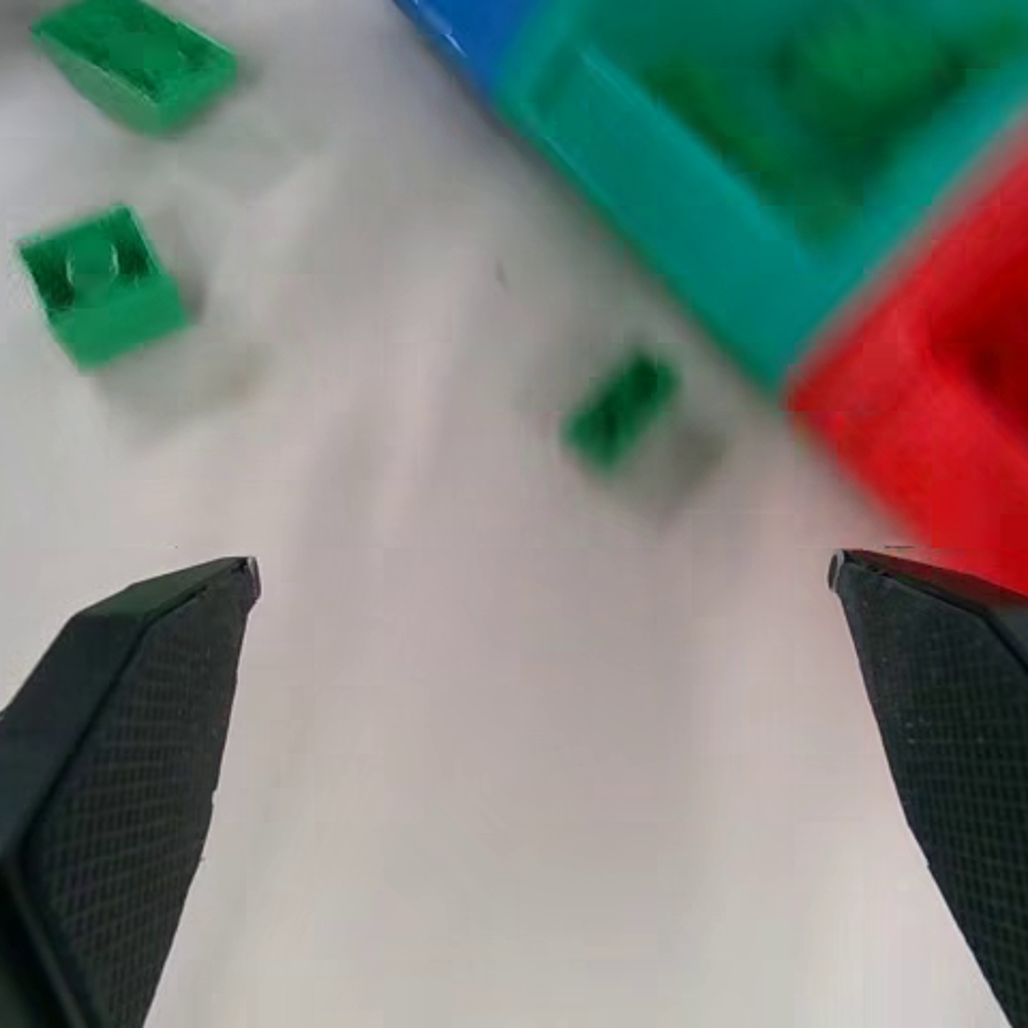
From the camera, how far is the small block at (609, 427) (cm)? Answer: 21.3 centimeters.
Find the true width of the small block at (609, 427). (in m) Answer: 0.016 meters.
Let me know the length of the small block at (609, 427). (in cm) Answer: 3.2 centimeters.
